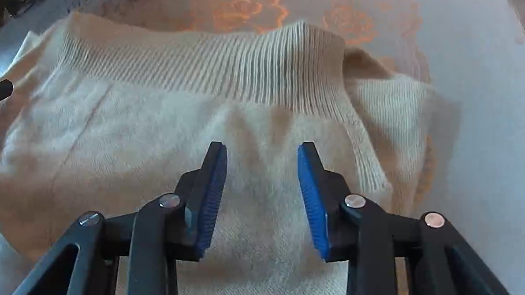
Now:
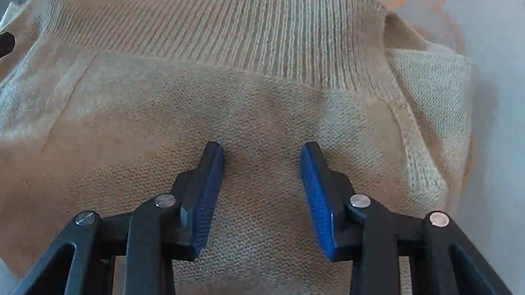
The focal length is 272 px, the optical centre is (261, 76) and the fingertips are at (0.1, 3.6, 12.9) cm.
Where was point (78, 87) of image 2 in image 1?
[96, 110]
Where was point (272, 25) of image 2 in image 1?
[248, 60]
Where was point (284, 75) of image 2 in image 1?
[256, 102]
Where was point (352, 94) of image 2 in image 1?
[310, 116]
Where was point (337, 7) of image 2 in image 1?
[302, 43]
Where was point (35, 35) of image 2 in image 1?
[54, 65]
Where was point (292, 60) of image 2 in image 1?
[262, 90]
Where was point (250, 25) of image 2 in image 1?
[231, 61]
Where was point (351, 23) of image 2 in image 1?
[313, 56]
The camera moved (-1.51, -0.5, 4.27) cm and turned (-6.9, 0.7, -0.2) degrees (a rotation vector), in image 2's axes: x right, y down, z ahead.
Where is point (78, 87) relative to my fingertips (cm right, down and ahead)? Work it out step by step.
In image 1: (96, 110)
Lens distortion: too large to triangulate
Estimated depth: about 14.6 cm
Right of the camera: about -11.9 cm
Down from the camera: about 0.7 cm
From the fingertips = (right, down, depth) - fingertips = (-11.9, 0.7, 14.6) - (0.1, 3.6, 12.9) = (-12.0, -2.9, 1.7) cm
Between the fingers? no
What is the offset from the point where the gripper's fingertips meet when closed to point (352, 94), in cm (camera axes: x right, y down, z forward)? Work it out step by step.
In image 1: (310, 116)
Lens distortion: small
Corrected for the turn = (310, 116) rotated by (6.9, -0.7, 0.2) degrees = (306, 83)
Shift in x = 306 - 352 = -46 px
Pixels from centre = 306 - 261 = 45 px
Depth = (focal length * move right - pixels from centre * move ahead) / shift = (272 * (-1.51) - 45 * 4.27) / (-46) = (-410.72 - 192.15) / (-46) = -602.87 / (-46) = 13.1 cm
Right of the camera: about 4.6 cm
Down from the camera: about 0.9 cm
From the fingertips = (right, down, depth) - fingertips = (4.6, 0.9, 13.1) - (0.1, 3.6, 12.9) = (4.5, -2.7, 0.2) cm
Between the fingers? no
